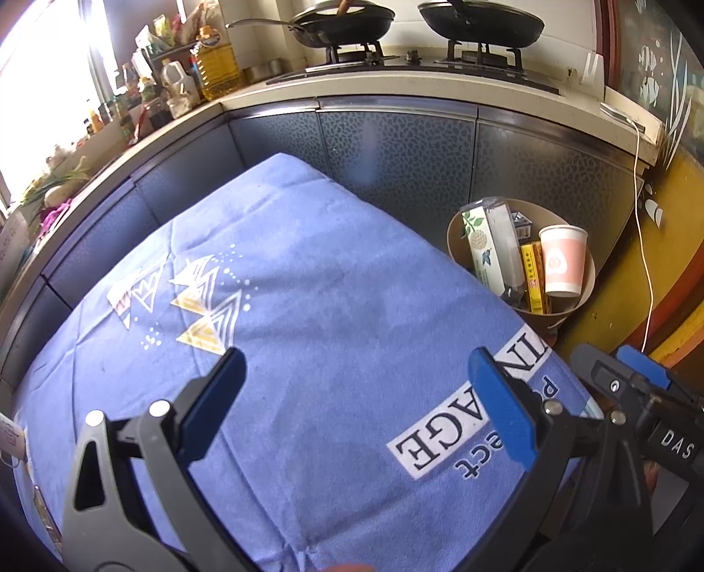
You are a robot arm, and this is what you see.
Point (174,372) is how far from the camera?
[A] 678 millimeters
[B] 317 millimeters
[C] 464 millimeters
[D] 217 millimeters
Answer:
D
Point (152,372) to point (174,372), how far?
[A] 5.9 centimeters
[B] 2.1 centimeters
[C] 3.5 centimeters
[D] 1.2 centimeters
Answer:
C
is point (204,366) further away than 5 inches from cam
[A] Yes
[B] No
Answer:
A
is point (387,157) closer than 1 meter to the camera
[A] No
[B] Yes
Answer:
B
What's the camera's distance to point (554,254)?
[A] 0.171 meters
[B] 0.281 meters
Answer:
B
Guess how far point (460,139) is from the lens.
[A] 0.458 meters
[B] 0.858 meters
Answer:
A
